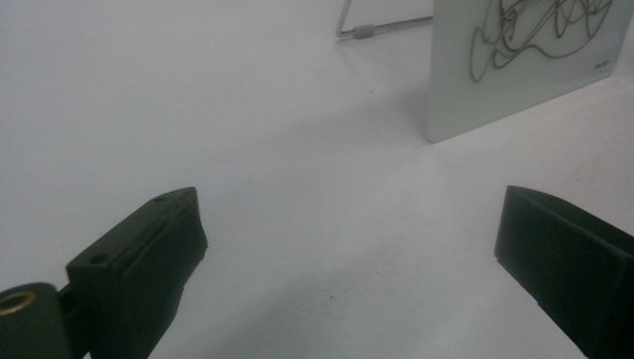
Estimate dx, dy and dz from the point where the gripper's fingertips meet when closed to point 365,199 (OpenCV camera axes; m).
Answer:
(0.017, 0.003, 0.064)

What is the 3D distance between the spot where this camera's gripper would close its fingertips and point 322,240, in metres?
0.051

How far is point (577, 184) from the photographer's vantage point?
0.646 feet

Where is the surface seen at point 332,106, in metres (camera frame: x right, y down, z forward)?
(0.011, -0.051, 0.228)

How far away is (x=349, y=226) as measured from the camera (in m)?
0.165

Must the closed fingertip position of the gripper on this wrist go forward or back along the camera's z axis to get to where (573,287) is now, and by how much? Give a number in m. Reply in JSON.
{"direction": "back", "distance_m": 0.045}

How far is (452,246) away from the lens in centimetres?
16.2

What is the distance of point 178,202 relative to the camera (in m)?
0.079

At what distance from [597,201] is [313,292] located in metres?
0.177

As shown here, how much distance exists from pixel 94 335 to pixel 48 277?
0.109 metres

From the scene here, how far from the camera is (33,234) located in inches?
5.84

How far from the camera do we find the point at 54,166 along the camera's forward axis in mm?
175

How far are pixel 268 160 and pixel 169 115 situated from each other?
0.075 m

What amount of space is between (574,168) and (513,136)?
0.133 feet

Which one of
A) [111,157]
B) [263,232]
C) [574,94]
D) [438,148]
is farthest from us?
[574,94]

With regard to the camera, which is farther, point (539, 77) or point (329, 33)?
point (329, 33)

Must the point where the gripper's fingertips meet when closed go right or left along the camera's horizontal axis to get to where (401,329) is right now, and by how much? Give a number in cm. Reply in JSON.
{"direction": "right", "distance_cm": 2.5}

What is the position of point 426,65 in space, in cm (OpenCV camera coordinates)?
(9.4, -9.8, 27.7)

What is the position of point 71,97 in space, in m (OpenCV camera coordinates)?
(-0.162, -0.054, 0.212)

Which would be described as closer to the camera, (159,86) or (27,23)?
(159,86)

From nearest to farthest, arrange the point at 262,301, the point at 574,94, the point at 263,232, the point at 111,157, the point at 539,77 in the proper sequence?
the point at 262,301
the point at 263,232
the point at 111,157
the point at 539,77
the point at 574,94

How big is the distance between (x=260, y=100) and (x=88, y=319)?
0.188m

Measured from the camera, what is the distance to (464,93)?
0.205 meters

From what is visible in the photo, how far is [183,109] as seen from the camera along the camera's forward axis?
0.213m

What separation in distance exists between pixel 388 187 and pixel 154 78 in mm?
183

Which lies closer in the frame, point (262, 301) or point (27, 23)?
point (262, 301)

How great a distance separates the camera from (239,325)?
0.131 metres
